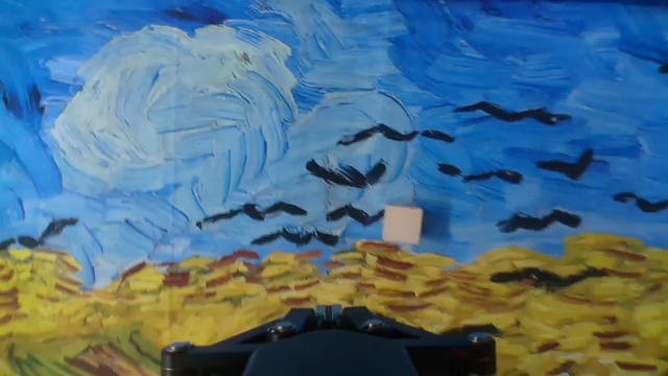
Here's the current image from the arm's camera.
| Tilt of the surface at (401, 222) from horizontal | 10° |
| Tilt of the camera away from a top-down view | 5° |
